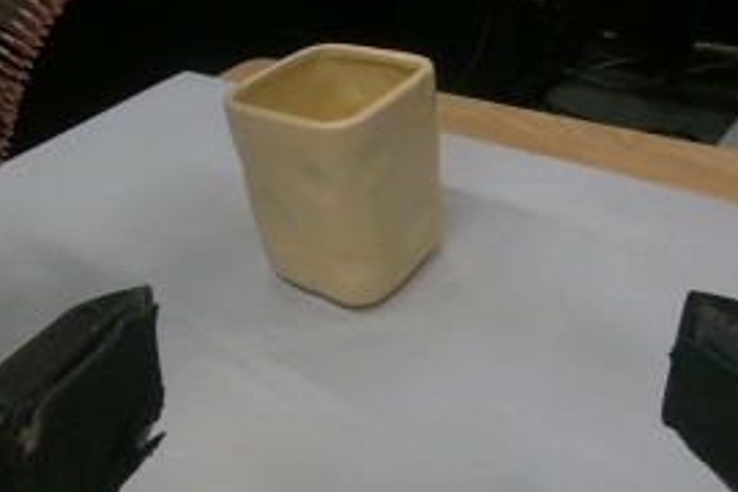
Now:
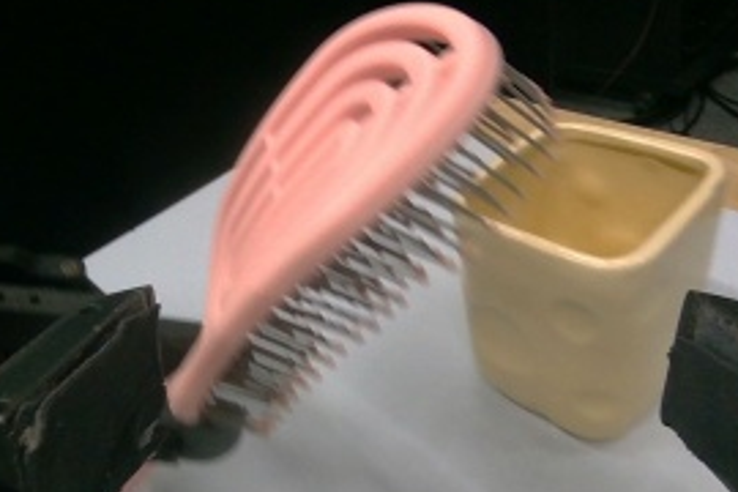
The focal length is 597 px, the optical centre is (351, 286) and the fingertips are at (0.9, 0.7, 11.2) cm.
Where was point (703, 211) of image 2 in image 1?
[410, 91]
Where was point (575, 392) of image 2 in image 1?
[332, 257]
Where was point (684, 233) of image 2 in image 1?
[393, 105]
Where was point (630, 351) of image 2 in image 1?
[365, 209]
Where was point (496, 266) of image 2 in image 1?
[256, 147]
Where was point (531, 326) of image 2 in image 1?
[291, 199]
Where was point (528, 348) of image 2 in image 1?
[293, 222]
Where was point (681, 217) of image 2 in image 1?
[392, 95]
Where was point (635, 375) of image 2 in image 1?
[377, 236]
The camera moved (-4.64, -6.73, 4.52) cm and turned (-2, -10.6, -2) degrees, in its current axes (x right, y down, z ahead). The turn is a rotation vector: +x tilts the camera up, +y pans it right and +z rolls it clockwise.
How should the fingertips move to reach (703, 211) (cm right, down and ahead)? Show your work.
In image 1: (410, 91)
Lens distortion: small
Without the rotation = (410, 91) rotated by (2, 10.6, 2) degrees = (534, 64)
Disparity in x = 534 - 703 = -169 px
Pixels from centre = 534 - 351 = 183 px
Depth = (focal length * move right - pixels from centre * move ahead) / disparity = (597 * (-4.64) - 183 * 4.52) / (-169) = (-2770.08 - 827.16) / (-169) = -3597.24 / (-169) = 21.3 cm
Right of the camera = (x - centre x) * depth / focal length = (703 - 351) * 21.3 / 597 = 12.6 cm
Down from the camera = (y - centre y) * depth / focal length = (211 - 286) * 21.3 / 597 = -2.7 cm
From the fingertips = (right, down, depth) - fingertips = (12.6, -2.7, 21.3) - (0.9, 0.7, 11.2) = (11.7, -3.4, 10.1) cm
Between the fingers? no
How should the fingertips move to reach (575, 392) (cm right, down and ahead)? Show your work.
In image 1: (332, 257)
Lens distortion: small
Without the rotation = (332, 257) rotated by (2, 10.6, 2) degrees = (445, 237)
Disparity in y = 237 - 392 = -155 px
Pixels from centre = 237 - 286 = -49 px
Depth = (focal length * move down - pixels from centre * move ahead) / disparity = (597 * (-6.73) - (-49) * 4.52) / (-155) = (-4017.81 - (-221.48)) / (-155) = -3796.33 / (-155) = 24.5 cm
Right of the camera = (x - centre x) * depth / focal length = (575 - 351) * 24.5 / 597 = 9.2 cm
Down from the camera = (y - centre y) * depth / focal length = (392 - 286) * 24.5 / 597 = 4.4 cm
From the fingertips = (right, down, depth) - fingertips = (9.2, 4.4, 24.5) - (0.9, 0.7, 11.2) = (8.3, 3.7, 13.3) cm
Between the fingers? no
